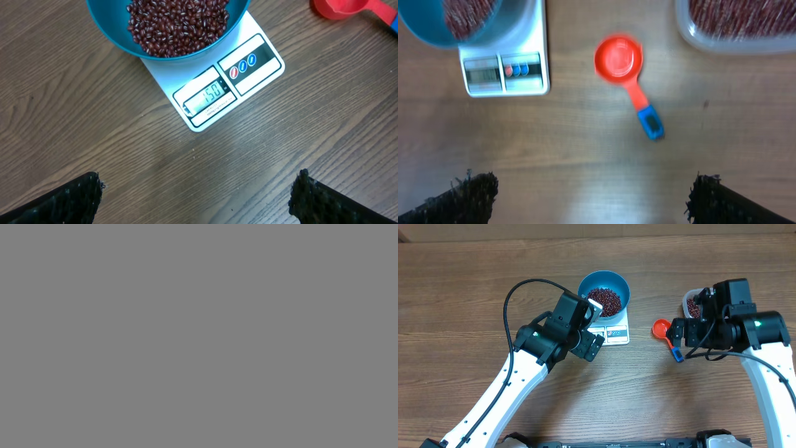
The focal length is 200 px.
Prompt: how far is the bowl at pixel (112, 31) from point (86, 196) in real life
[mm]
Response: 181 mm.

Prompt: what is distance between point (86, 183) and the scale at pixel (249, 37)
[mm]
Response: 248 mm.

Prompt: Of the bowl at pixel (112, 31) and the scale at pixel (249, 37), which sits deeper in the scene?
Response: The scale.

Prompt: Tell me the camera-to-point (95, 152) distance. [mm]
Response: 291 mm.

